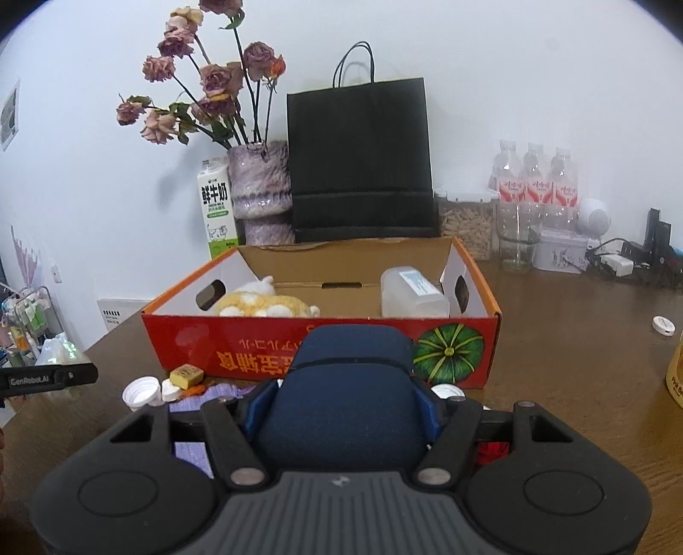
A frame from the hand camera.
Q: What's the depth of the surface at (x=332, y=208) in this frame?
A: 55.8cm
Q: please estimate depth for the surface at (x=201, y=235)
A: 78.7cm
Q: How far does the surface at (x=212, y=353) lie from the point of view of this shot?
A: 28.1cm
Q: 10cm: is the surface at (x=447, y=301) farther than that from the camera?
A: yes
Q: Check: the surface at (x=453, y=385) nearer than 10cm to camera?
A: no
